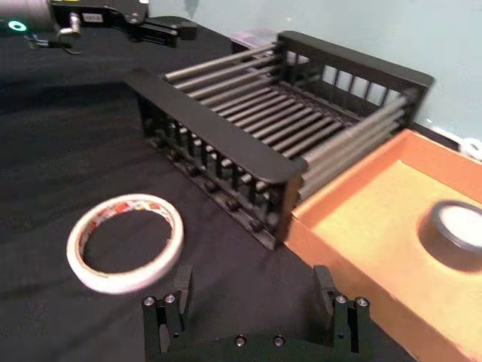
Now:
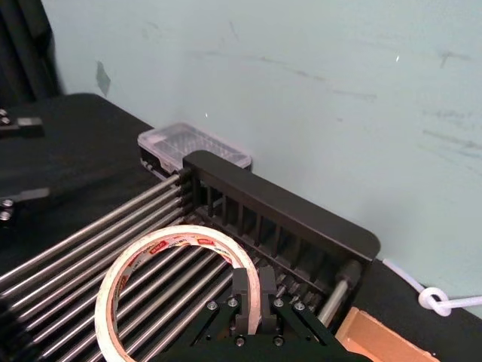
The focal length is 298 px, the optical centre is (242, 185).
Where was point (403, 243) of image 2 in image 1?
[451, 107]
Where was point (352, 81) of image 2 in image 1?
out of view
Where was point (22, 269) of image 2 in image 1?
[179, 76]
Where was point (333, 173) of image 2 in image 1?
[398, 51]
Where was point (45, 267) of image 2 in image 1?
[189, 82]
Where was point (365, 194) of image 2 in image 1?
[424, 66]
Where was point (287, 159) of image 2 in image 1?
[358, 46]
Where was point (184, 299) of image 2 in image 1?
[277, 124]
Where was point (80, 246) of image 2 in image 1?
[209, 77]
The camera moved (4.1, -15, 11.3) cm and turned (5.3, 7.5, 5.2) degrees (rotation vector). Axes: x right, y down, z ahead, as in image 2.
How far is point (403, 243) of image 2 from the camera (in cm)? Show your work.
Same point in image 1: (451, 107)
Lens distortion: small
Corrected for the turn = (451, 107) rotated by (-5.3, -7.5, -5.2) degrees = (388, 125)
Shift in y = 125 - 243 = -118 px
Pixels from centre = 125 - 185 = -60 px
Depth = (focal length * move down - pixels from centre * move ahead) / shift = (298 * (-15) - (-60) * 11.3) / (-118) = (-4470 - (-678)) / (-118) = -3792 / (-118) = 32.1 cm
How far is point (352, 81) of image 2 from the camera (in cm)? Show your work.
Same point in image 1: out of view, so can't triangulate
Depth by eye ≈ 27.5 cm
